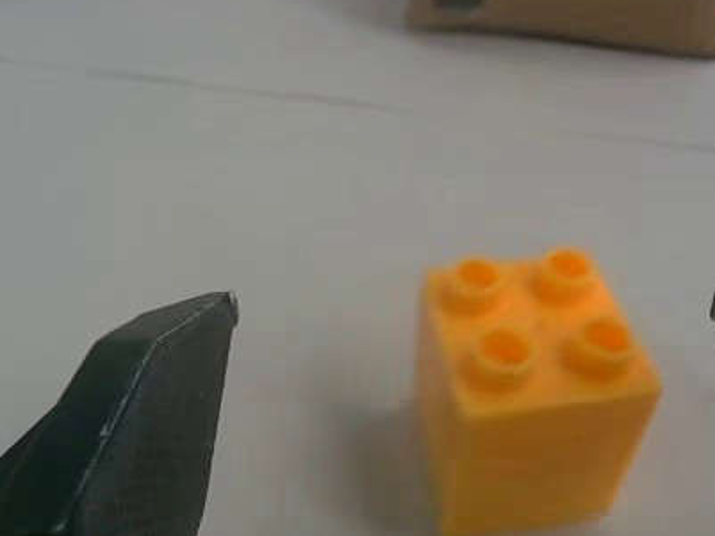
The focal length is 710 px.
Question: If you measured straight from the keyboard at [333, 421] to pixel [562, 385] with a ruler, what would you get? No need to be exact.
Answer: Not found.

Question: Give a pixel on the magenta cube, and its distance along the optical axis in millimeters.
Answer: No magenta cube visible.

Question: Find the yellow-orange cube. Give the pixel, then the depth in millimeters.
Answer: [537, 387], 107 mm

